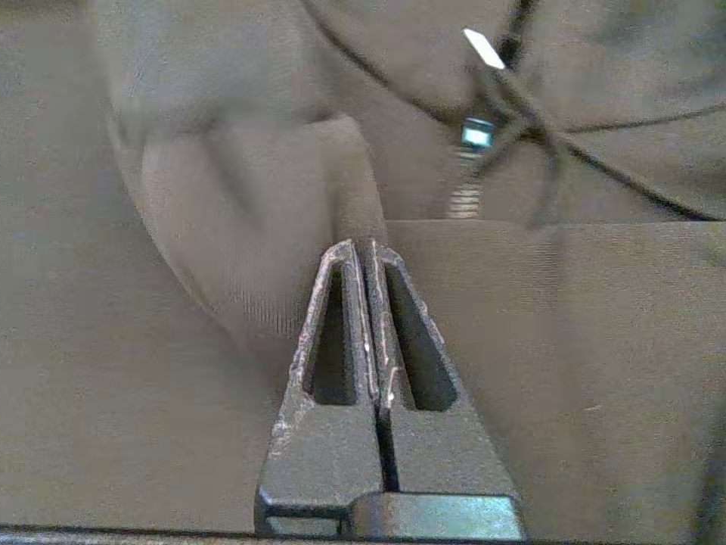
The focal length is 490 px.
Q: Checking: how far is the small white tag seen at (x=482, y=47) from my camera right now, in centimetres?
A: 22.1
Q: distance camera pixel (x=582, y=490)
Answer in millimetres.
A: 185
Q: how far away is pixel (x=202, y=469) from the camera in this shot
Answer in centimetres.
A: 16.9
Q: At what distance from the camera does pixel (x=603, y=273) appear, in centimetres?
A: 20.3
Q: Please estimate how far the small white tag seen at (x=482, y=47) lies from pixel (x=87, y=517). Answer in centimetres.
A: 24.6
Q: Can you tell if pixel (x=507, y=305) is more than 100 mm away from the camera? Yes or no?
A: Yes.
